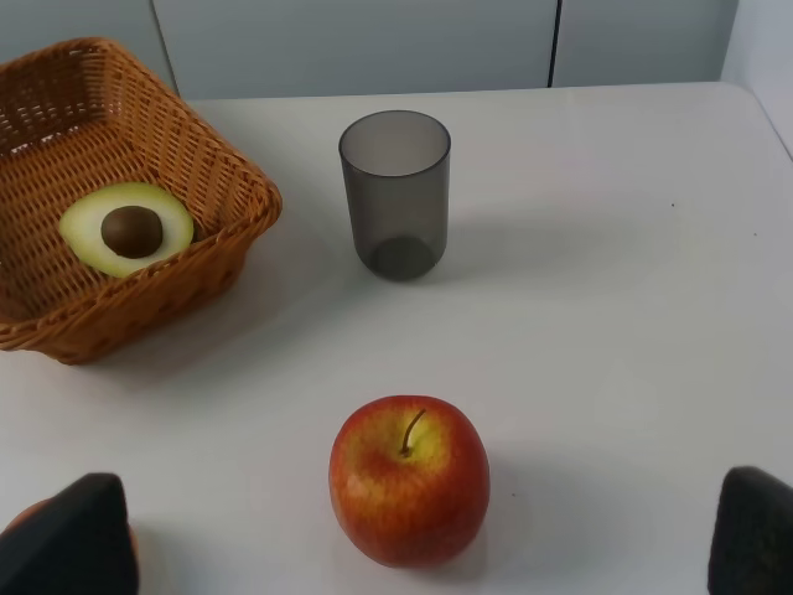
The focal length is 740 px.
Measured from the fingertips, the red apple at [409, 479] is 222 millimeters away.
